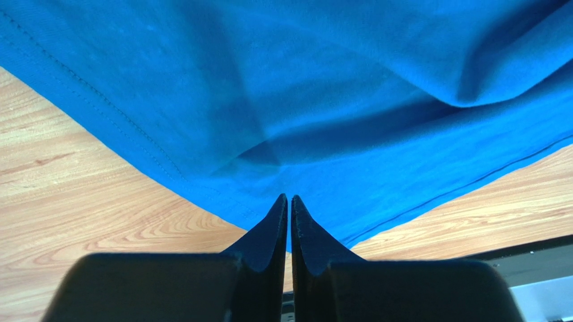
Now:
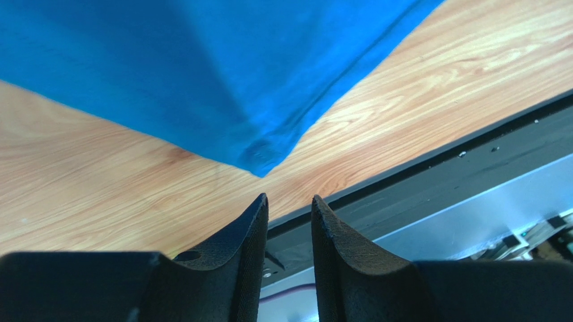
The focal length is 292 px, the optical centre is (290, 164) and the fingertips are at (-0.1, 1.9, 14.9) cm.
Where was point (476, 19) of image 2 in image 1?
[484, 199]
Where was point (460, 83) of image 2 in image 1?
[470, 227]
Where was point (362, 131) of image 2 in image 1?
[393, 245]
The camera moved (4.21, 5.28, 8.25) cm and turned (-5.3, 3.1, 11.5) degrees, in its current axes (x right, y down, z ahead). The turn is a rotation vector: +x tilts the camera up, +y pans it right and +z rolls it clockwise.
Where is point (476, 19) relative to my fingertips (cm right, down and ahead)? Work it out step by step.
Same point in image 1: (484, 199)
Lens distortion: small
Without the rotation = (484, 199) rotated by (5.3, -3.1, -11.5) degrees = (462, 135)
Disparity in y = 135 - 19 = 116 px
Pixels from centre = 135 - 164 = -29 px
Depth = (focal length * move down - pixels from centre * move ahead) / disparity = (292 * 5.28 - (-29) * 8.25) / 116 = (1541.76 - (-239.25)) / 116 = 1781.01 / 116 = 15.4 cm
Right of the camera ~ 10.0 cm
Down from the camera ~ -7.8 cm
From the fingertips = (right, down, depth) - fingertips = (10.0, -7.8, 15.4) - (-0.1, 1.9, 14.9) = (10.1, -9.7, 0.5) cm
Is that point where the fingertips would close? no
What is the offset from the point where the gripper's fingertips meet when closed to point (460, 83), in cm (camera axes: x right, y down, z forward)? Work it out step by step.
Same point in image 1: (470, 227)
Lens distortion: small
Without the rotation = (470, 227) rotated by (5.3, -3.1, -11.5) degrees = (453, 164)
Disparity in y = 164 - 83 = 81 px
Pixels from centre = 164 - 164 = 0 px
Depth = (focal length * move down - pixels from centre * move ahead) / disparity = (292 * 5.28 - 0 * 8.25) / 81 = (1541.76 - 0) / 81 = 1541.76 / 81 = 19.0 cm
Right of the camera = (x - centre x) * depth / focal length = (460 - 290) * 19.0 / 292 = 11.1 cm
Down from the camera = (y - centre y) * depth / focal length = (83 - 164) * 19.0 / 292 = -5.3 cm
From the fingertips = (right, down, depth) - fingertips = (11.1, -5.3, 19.0) - (-0.1, 1.9, 14.9) = (11.2, -7.2, 4.1) cm
Is that point where the fingertips would close? no
